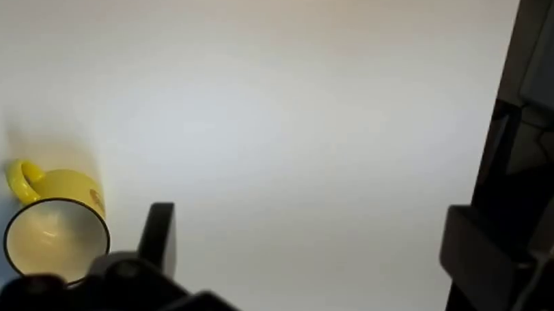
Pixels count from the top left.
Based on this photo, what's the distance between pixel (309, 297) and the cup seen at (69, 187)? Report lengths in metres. Around 0.37 m, point to point.
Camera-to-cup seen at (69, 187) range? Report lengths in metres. It's 0.47 m away.
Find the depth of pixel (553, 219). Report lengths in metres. Pixel (553, 219) sits about 1.41 m away.
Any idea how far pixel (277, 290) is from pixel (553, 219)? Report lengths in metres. approx 1.04 m
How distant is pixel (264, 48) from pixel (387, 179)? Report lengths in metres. 0.24 m
